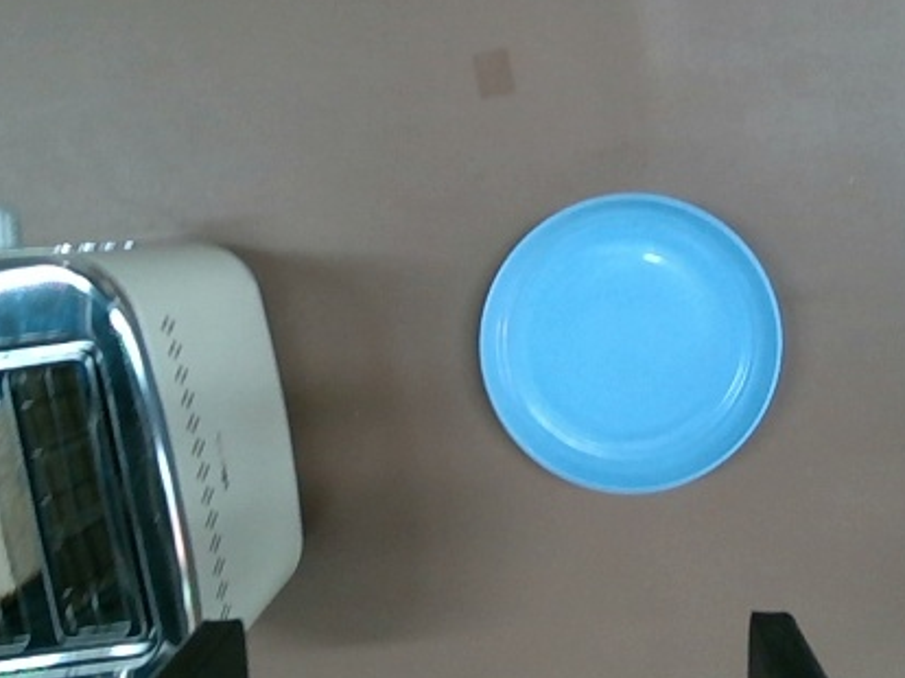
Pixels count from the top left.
Is the round blue plate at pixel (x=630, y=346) on the left or right of the gripper as seen in the photo?
right
Give the along-axis distance from the fingertip plane to the round blue plate. Report lengths in millimeters.
413
